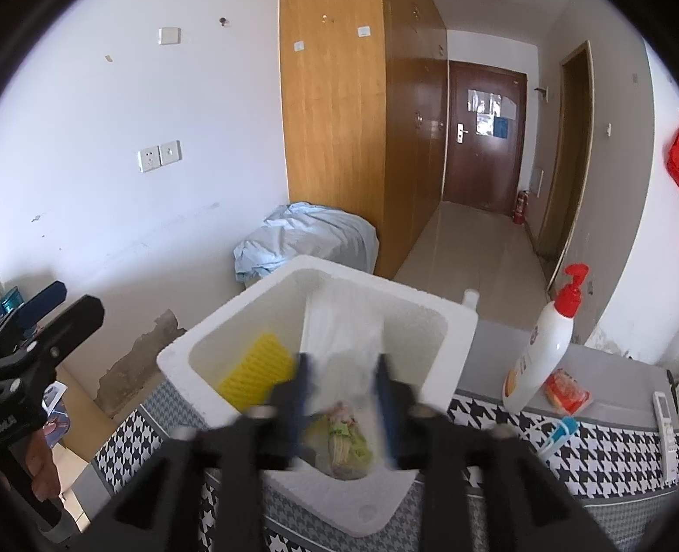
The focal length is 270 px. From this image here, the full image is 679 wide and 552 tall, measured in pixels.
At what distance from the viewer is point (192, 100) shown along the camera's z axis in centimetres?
78.1

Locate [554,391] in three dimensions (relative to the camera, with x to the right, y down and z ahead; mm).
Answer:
(291, 149, 247)

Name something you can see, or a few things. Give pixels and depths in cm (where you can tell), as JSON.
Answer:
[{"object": "yellow ribbed sponge", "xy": [258, 370], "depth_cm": 21.4}, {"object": "white plastic bag", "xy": [345, 335]}, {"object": "orange packet", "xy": [566, 390]}, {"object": "remote", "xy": [666, 414]}, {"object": "white foam box", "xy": [433, 313], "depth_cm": 19.2}, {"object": "houndstooth-covered table", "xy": [603, 458]}]

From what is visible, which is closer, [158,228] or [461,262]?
[158,228]

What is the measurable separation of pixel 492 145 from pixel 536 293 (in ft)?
7.001

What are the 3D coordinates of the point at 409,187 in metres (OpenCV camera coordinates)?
(0.474, -0.602, 1.704)

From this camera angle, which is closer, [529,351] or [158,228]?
[529,351]

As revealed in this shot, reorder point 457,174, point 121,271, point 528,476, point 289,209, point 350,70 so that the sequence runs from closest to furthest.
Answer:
point 528,476 < point 121,271 < point 350,70 < point 289,209 < point 457,174

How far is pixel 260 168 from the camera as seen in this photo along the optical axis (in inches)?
49.62

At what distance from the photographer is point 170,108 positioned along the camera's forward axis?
28.10 inches

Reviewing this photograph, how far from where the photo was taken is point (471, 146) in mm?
2857

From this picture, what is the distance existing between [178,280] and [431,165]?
2315mm

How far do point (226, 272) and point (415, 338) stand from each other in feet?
3.950

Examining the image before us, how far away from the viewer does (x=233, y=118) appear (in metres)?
0.999

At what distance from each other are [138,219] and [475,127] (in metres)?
3.552

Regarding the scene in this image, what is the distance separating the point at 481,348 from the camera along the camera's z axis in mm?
350

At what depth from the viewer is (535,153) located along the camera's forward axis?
2381 millimetres

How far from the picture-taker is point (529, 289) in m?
1.694
